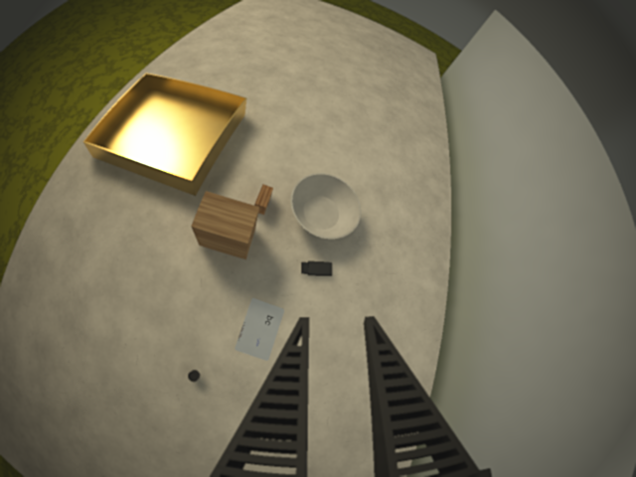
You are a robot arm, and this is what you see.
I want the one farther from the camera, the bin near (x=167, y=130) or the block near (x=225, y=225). The bin.
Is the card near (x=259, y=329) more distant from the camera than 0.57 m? No.
